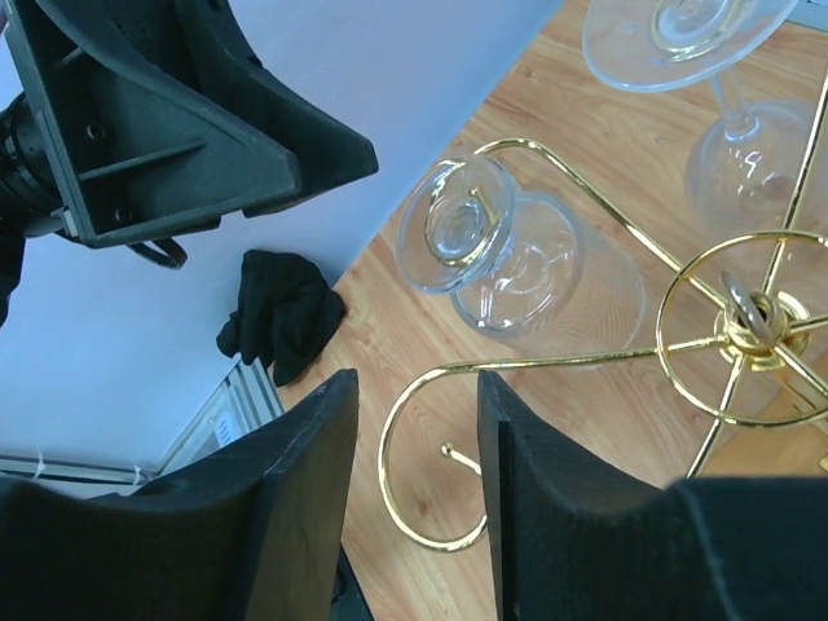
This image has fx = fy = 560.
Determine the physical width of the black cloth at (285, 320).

136mm

